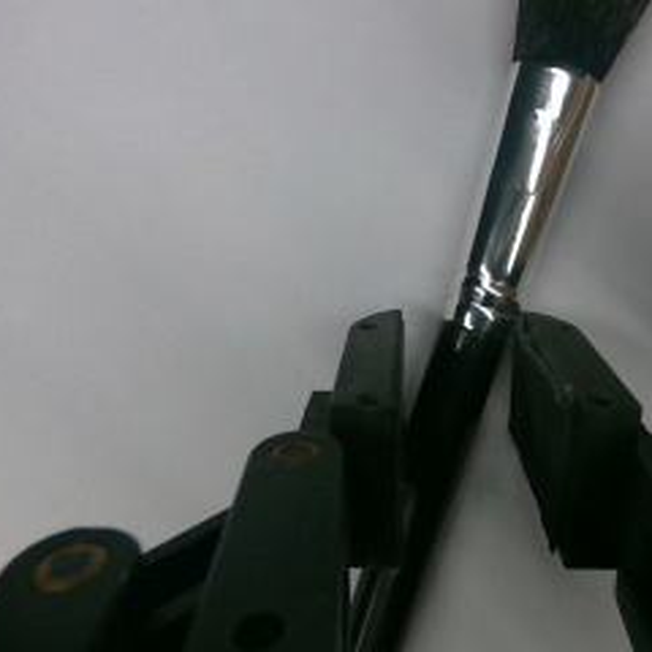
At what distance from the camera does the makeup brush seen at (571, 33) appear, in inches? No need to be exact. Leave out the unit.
3
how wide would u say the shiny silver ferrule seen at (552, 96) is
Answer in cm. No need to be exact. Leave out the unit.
1
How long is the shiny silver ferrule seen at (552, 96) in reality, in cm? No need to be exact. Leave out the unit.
4
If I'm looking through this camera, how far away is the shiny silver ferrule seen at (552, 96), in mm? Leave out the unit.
85
